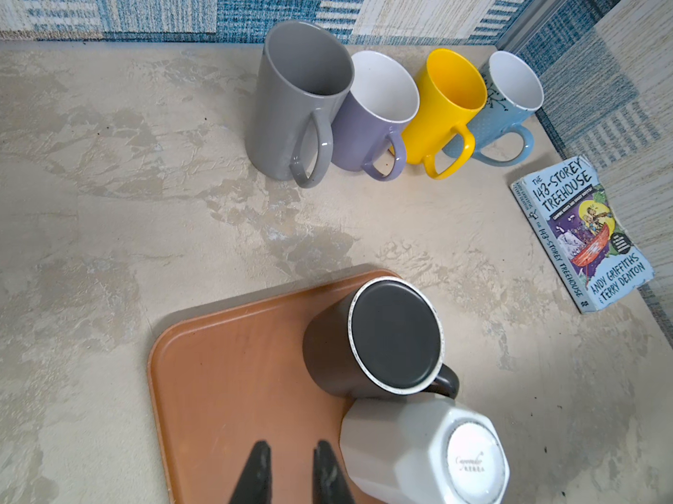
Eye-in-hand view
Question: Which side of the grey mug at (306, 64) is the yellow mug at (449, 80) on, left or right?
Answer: right

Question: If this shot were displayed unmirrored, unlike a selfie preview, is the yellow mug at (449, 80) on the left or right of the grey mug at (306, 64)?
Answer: right

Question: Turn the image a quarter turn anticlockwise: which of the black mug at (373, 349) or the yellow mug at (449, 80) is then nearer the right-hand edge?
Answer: the black mug

